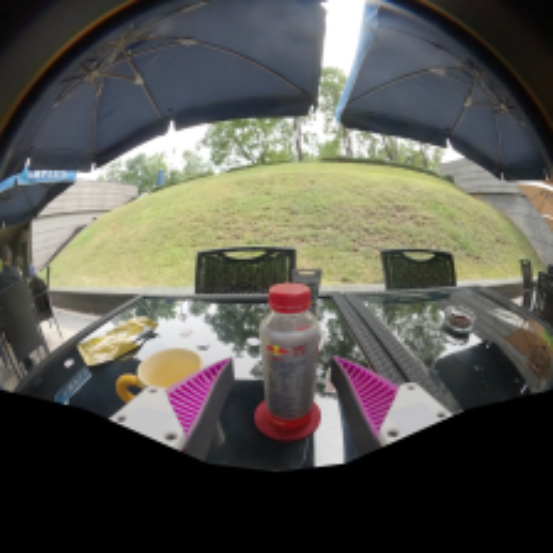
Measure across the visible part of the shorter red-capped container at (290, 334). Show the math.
Actual size ≈ 5.3 cm
Edges: (262, 356), (317, 356)
Size in pixels = 317 − 262 = 55 px
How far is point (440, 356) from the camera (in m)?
0.317
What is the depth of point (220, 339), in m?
0.466
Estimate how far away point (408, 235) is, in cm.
326.7
